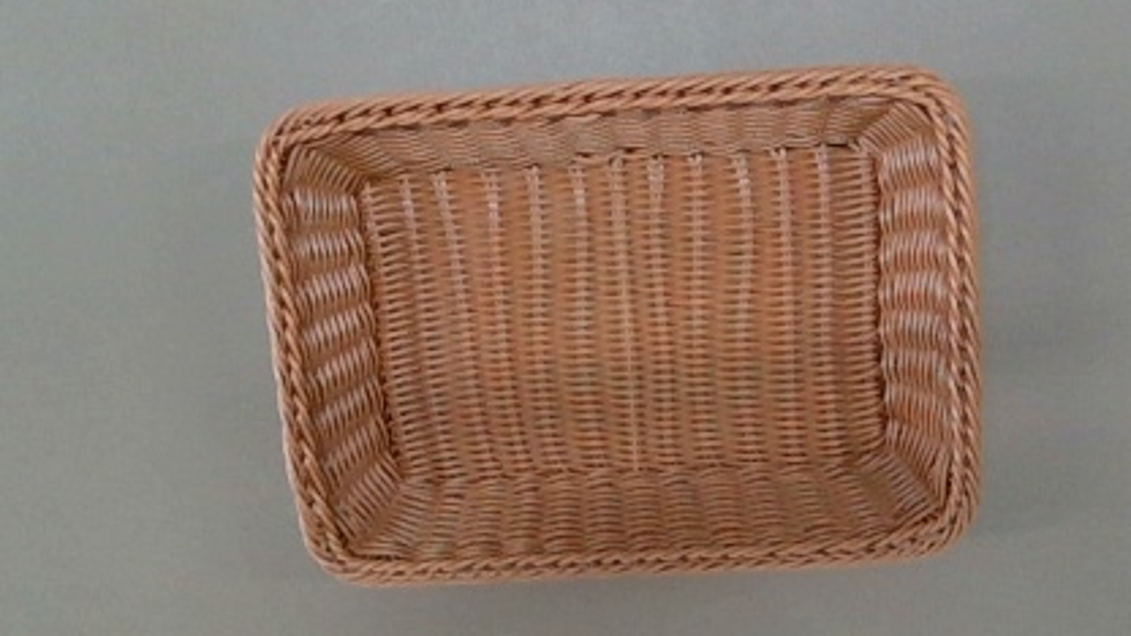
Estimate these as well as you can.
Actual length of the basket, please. 0.340 m
